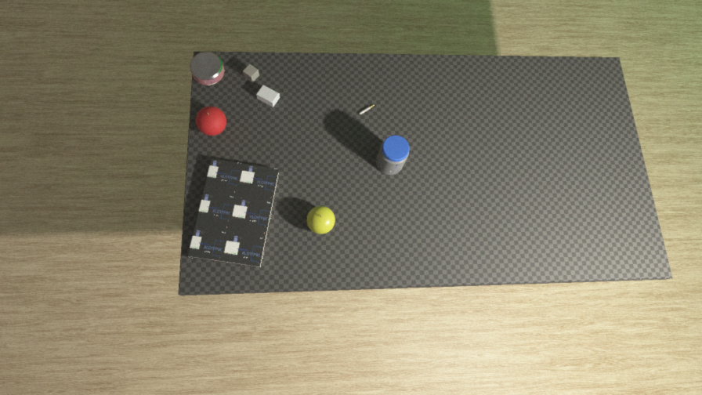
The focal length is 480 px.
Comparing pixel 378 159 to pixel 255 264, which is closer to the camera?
pixel 255 264

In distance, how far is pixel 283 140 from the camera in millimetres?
1259

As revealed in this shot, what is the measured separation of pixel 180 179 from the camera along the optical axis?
1.991 m

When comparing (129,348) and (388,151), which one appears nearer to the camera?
(388,151)

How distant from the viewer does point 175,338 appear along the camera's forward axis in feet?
5.917

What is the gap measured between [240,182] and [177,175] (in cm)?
91.9

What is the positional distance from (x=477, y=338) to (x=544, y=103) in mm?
987

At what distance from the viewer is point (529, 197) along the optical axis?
1.271 metres

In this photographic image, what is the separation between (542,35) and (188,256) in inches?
80.54

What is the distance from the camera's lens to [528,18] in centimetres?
239.8

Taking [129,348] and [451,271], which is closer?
[451,271]

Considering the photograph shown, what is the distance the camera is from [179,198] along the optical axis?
6.451 feet

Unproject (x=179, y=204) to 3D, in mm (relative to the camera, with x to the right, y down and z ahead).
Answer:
(-698, 30, 1959)

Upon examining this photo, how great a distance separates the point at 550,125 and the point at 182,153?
4.720ft

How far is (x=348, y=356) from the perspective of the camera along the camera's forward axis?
1839 mm

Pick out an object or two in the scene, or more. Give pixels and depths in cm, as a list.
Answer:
- can (207, 68): 126.3 cm
- book (234, 213): 116.7 cm
- cube (251, 73): 127.7 cm
- block (268, 96): 126.5 cm

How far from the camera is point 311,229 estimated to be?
1156 millimetres

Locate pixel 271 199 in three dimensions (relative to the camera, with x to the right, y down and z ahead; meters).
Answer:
(-0.196, 0.005, 1.186)
